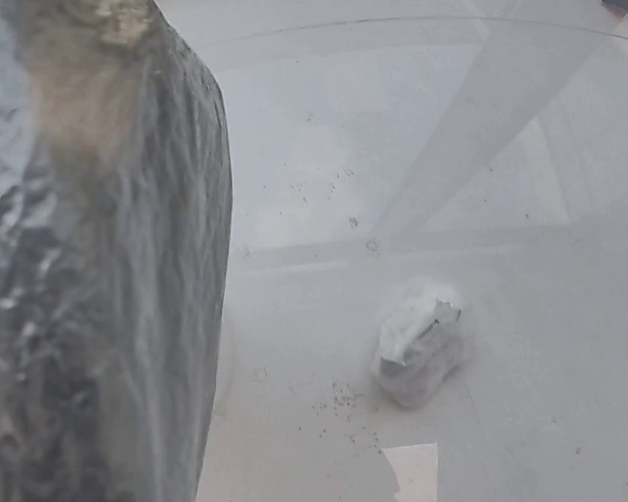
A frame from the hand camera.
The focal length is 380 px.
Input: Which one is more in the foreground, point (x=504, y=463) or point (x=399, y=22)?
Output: Point (x=504, y=463).
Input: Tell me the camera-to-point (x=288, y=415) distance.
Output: Approx. 13.4 inches.
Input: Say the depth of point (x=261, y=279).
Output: Approx. 14.6 inches.
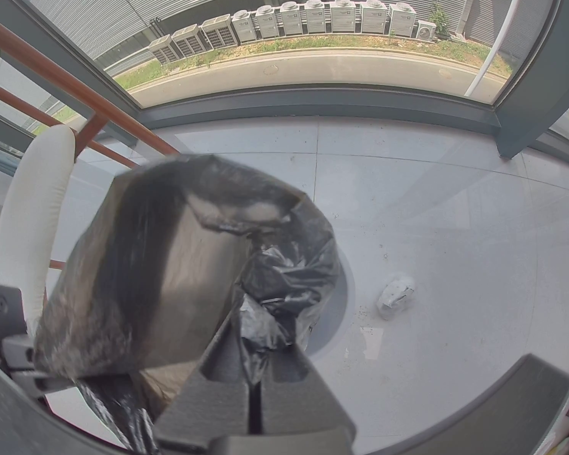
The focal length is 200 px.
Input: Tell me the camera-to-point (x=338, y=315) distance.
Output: Approx. 18.7 inches.
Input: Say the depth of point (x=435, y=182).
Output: Approx. 19.4 inches.
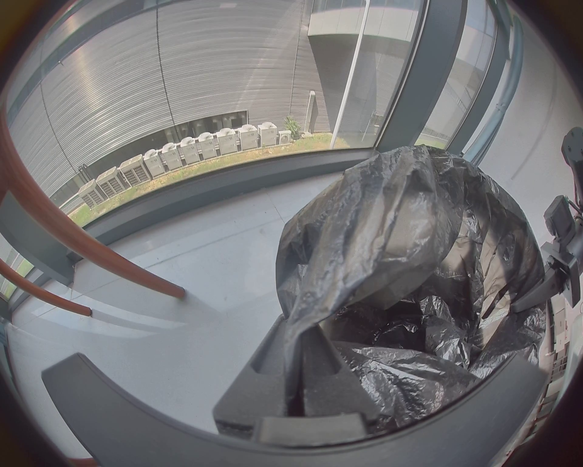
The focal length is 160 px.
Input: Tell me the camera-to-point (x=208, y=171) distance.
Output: Approx. 18.0 inches.
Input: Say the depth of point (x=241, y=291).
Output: Approx. 13.0 inches.
